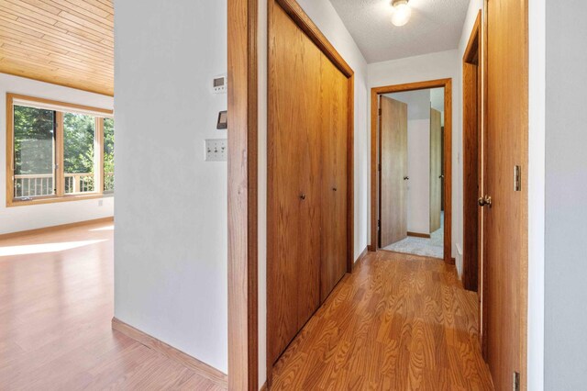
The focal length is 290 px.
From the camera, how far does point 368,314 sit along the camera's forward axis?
2.17 metres

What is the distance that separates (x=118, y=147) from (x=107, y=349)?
3.99 feet

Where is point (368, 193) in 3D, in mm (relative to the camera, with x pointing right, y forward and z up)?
(965, 3795, 30)

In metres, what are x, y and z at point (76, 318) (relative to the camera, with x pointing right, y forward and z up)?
(-1.53, 2.07, -0.87)

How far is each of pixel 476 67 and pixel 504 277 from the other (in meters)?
2.23

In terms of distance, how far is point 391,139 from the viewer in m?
4.02

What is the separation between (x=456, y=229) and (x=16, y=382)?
3648mm

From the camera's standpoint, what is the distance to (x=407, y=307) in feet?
7.48

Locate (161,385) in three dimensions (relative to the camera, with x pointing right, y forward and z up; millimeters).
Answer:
(-652, 1456, -938)

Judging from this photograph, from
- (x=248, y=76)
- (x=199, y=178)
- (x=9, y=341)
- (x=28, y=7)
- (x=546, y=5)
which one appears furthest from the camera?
(x=28, y=7)

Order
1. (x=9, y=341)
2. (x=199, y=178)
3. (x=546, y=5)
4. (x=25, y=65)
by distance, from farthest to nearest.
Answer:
(x=25, y=65) > (x=9, y=341) > (x=199, y=178) > (x=546, y=5)

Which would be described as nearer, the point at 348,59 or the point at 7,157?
the point at 348,59

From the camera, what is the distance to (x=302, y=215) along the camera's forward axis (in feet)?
6.40

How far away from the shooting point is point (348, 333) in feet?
6.28

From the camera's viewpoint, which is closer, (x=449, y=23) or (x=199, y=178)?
(x=199, y=178)

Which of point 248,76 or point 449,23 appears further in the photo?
point 449,23

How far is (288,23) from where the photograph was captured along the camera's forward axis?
5.68ft

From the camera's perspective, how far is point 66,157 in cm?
541

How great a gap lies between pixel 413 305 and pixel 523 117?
5.87 ft

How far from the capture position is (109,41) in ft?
11.2

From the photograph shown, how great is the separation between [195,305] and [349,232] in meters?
1.86

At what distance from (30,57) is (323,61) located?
13.2ft

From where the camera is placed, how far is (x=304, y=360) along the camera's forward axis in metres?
1.65
